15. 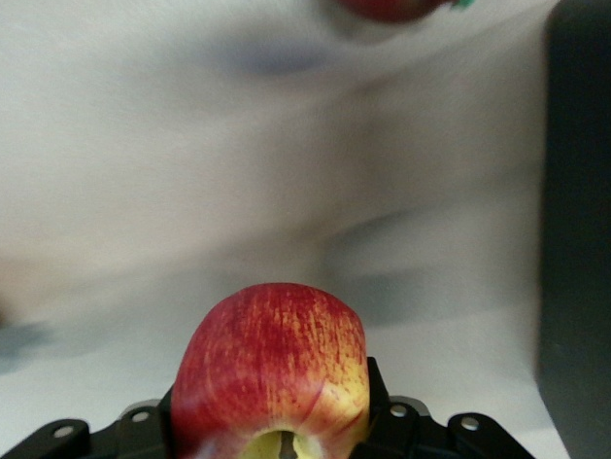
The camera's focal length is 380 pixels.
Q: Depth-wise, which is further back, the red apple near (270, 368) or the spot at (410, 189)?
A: spot at (410, 189)
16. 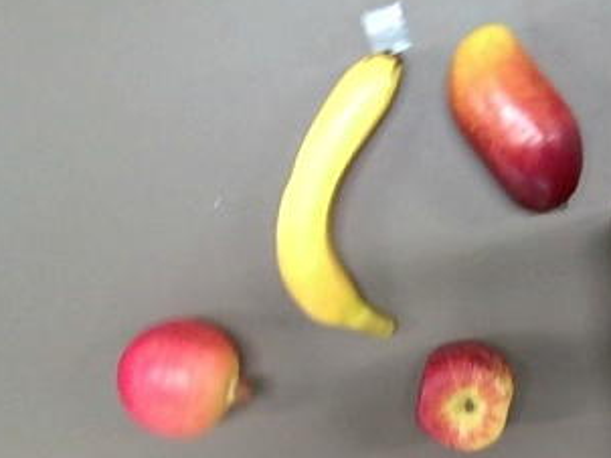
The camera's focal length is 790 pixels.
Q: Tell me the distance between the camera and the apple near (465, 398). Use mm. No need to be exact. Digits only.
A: 486
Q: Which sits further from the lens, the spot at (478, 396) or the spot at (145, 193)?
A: spot at (145, 193)
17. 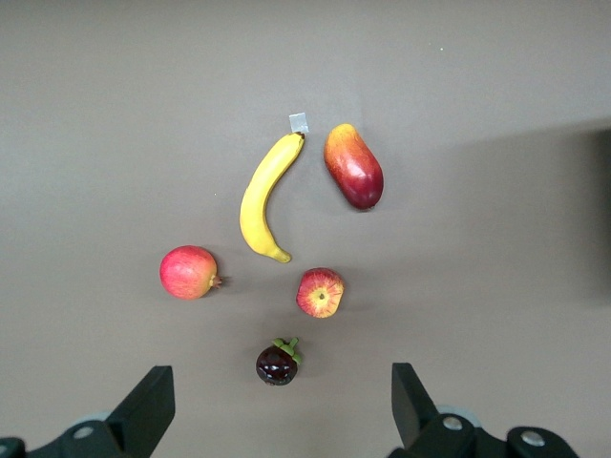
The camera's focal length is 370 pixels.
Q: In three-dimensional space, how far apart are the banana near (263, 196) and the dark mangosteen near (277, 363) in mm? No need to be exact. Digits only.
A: 240
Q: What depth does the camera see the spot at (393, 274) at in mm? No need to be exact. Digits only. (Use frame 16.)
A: 545
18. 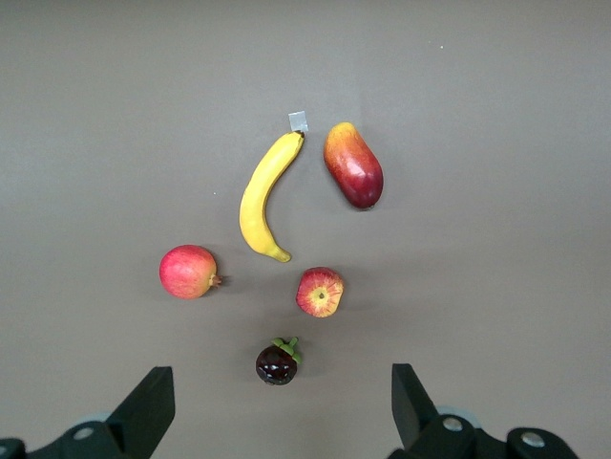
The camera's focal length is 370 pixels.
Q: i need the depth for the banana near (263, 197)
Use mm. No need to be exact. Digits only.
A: 519
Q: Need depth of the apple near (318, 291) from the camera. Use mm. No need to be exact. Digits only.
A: 503
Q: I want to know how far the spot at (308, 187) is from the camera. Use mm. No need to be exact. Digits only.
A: 548
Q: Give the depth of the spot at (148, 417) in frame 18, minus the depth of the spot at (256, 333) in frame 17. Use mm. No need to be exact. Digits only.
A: -453
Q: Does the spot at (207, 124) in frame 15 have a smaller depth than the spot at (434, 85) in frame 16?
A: Yes
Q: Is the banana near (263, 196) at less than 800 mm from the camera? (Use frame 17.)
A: Yes
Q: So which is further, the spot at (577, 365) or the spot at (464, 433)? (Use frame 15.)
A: spot at (577, 365)
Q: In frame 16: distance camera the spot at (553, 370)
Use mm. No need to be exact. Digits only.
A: 537
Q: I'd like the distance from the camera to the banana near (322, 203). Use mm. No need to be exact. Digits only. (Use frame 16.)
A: 511
